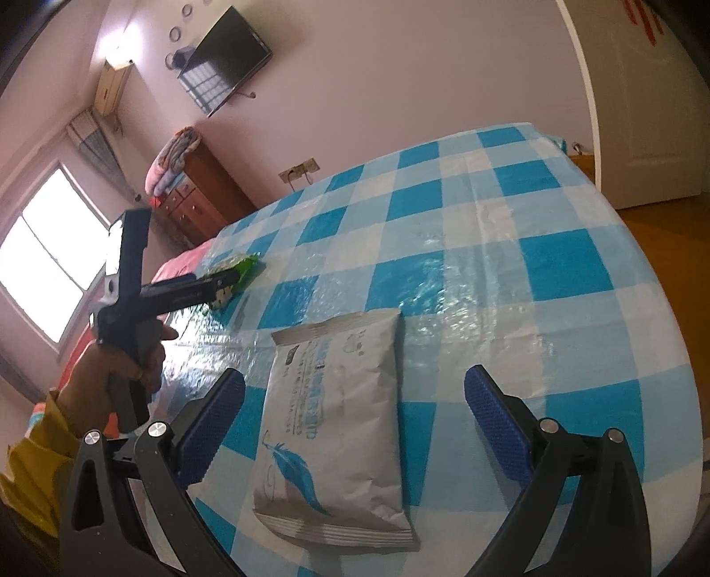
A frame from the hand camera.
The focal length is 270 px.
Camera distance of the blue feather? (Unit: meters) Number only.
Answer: 0.111
